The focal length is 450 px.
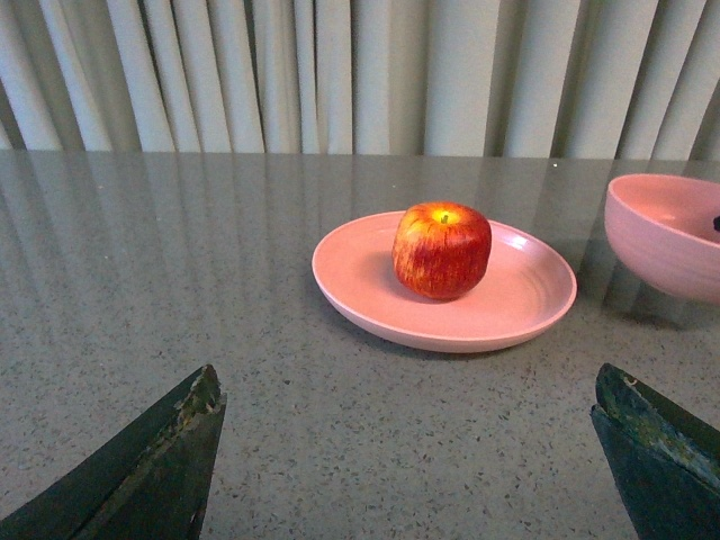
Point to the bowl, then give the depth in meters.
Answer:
[664, 236], 0.273 meters

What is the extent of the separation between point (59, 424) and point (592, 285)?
1.270ft

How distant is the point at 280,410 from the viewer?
0.246 meters

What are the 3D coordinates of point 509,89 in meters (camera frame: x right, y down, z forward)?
(0.234, -0.293, 0.699)

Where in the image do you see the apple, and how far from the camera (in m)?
(442, 250), 0.298 m

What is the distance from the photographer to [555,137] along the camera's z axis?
729 millimetres

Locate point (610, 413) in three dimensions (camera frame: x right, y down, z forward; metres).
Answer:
(0.052, 0.028, 0.092)

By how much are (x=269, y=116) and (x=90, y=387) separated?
529mm

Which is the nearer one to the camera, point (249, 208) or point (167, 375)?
point (167, 375)

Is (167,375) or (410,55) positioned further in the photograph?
(410,55)

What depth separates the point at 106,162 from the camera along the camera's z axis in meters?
0.658

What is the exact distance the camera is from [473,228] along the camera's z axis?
306 millimetres

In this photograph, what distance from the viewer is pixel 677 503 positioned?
7.5 cm

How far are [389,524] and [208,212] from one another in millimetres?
400

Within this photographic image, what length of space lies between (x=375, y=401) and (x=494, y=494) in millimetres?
78

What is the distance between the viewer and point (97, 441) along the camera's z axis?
226 millimetres

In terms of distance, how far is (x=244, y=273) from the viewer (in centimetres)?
37.8

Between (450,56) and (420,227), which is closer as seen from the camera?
(420,227)

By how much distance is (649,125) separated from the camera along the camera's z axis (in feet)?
2.268
